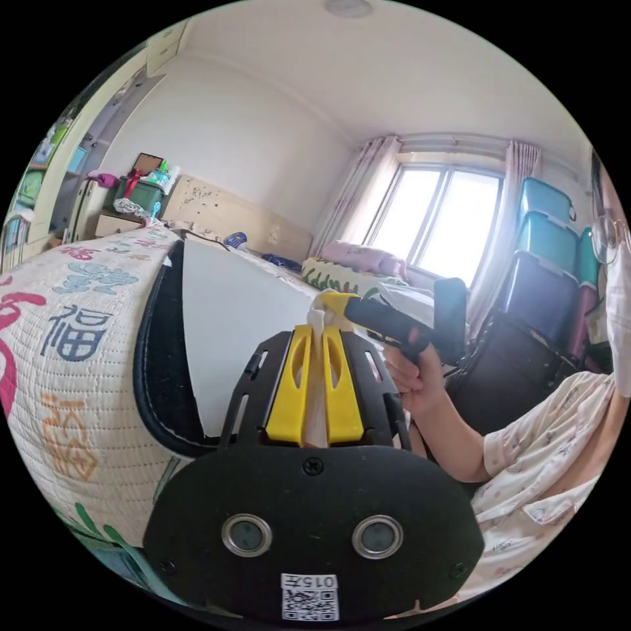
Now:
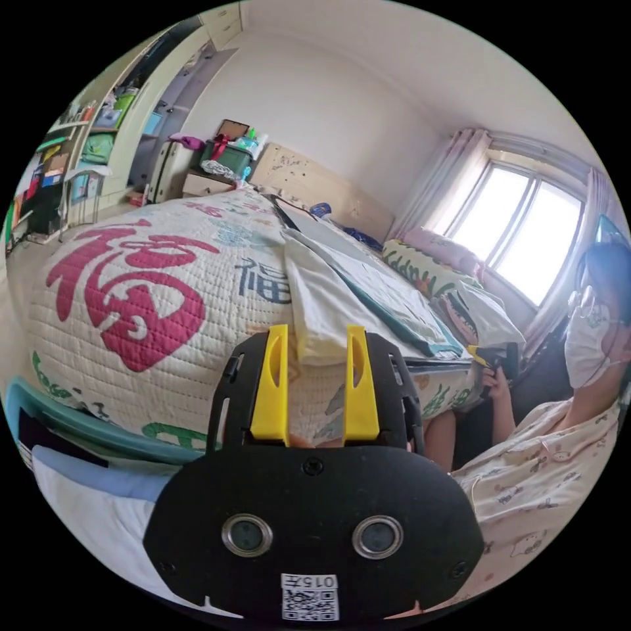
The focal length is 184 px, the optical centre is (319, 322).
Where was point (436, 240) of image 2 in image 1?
[353, 249]
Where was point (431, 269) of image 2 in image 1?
[351, 279]
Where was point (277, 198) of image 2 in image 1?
[188, 233]
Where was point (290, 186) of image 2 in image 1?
[202, 218]
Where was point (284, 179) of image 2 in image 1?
[197, 212]
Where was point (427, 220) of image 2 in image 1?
[343, 233]
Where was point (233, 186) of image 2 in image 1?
[142, 225]
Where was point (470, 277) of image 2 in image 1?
[393, 277]
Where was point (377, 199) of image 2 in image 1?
[293, 221]
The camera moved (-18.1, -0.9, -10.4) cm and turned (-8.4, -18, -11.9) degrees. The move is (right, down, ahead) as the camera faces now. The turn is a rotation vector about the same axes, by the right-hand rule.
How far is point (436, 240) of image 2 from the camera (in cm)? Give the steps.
Match in image 1: (353, 249)
Lens distortion: too large to triangulate
Depth ≈ 167.7 cm
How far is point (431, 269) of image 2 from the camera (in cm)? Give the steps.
Match in image 1: (351, 279)
Lens distortion: too large to triangulate
Depth ≈ 150.7 cm
